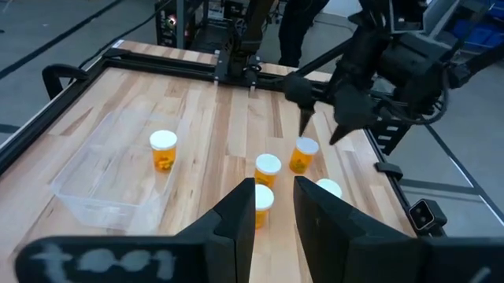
How far left or right should I steer the arm to line up with the white cap seen at column 163, row 137?
Options: 16.8 cm to the right | 16.8 cm to the left
Answer:
16.8 cm to the left
How far forward is the white cap seen at column 163, row 137, measured from the fingertips along where the gripper points?
Options: 32.1 cm | 6.9 cm | 19.2 cm | 11.5 cm
Answer:
32.1 cm
